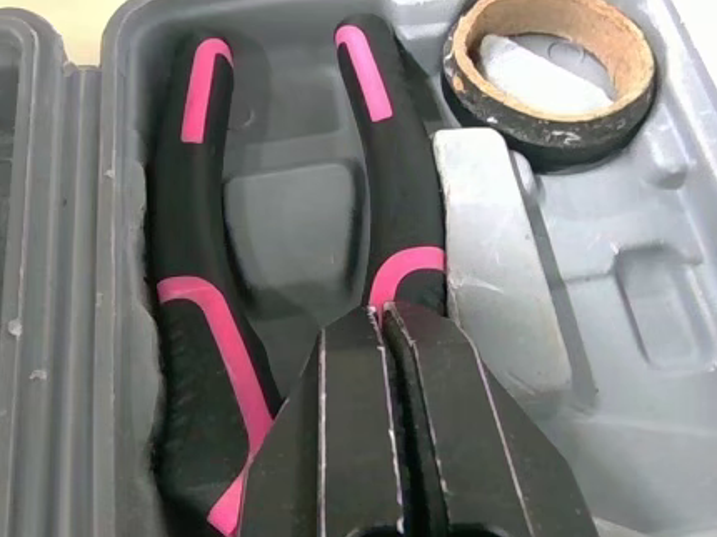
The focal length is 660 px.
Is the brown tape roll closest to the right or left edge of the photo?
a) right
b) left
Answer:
a) right
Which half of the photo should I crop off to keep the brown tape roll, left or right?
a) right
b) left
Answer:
b) left
